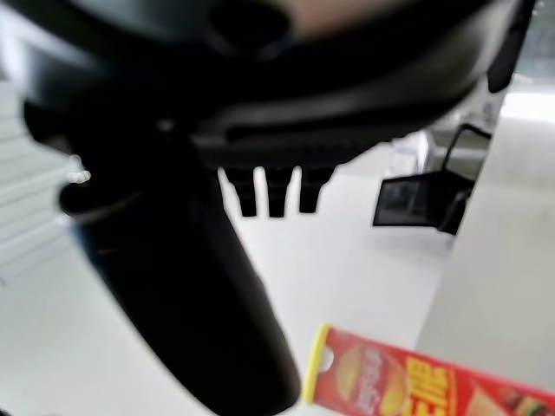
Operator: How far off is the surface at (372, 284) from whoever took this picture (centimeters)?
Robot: 108.8 centimeters
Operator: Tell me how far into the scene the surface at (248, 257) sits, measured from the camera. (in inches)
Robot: 3.2 inches
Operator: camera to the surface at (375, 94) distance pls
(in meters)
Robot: 0.063 meters
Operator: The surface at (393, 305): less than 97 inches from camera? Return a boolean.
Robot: true
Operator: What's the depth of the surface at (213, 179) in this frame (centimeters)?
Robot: 6.7 centimeters
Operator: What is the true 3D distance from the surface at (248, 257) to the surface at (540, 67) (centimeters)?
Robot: 58.1 centimeters
